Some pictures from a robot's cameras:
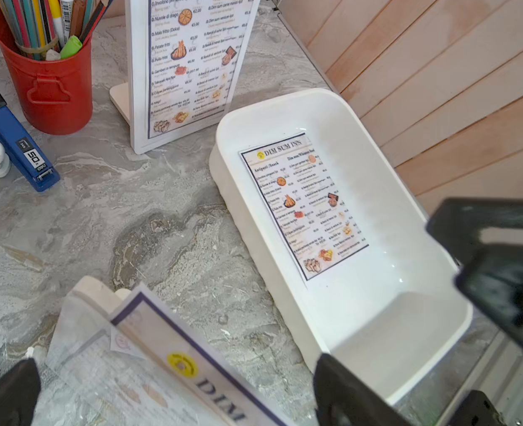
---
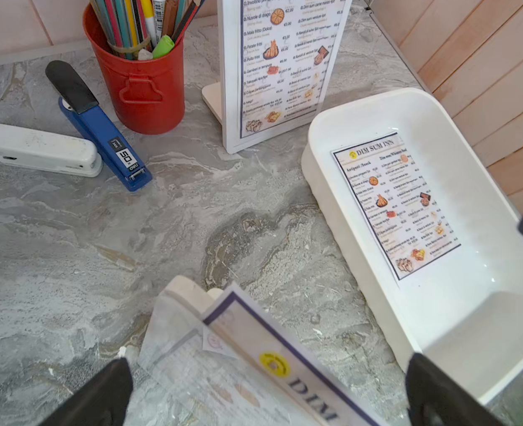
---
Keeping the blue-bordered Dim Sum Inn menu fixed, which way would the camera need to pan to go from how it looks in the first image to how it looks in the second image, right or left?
left

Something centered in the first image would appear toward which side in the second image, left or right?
right

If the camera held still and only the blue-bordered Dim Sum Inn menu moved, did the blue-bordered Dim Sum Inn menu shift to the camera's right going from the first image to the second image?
yes

